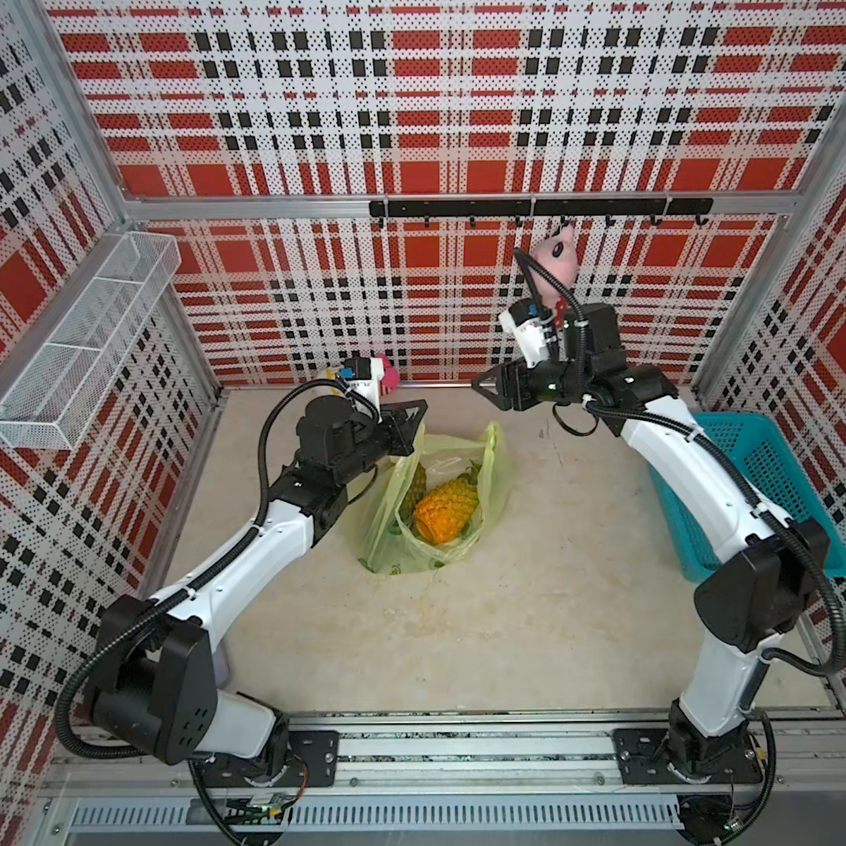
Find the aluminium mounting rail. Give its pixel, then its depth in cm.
(399, 774), 74.8 cm
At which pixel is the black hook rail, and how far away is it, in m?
(562, 207), 0.903 m
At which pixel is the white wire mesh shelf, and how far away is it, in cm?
(54, 402), 69.8 cm
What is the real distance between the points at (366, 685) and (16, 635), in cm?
49.0
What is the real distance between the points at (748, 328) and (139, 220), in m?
1.220
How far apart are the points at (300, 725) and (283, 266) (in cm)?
83.1
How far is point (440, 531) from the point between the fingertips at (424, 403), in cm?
25.1
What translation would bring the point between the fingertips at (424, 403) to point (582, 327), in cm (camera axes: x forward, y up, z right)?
-16.7, 8.1, 19.5
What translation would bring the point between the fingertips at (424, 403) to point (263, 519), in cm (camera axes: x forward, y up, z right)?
-22.9, -14.2, -17.0
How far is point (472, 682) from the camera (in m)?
0.832
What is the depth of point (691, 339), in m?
1.186
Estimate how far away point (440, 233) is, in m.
0.981
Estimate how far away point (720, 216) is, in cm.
95.4
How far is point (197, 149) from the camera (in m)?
0.856
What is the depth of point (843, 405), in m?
0.848
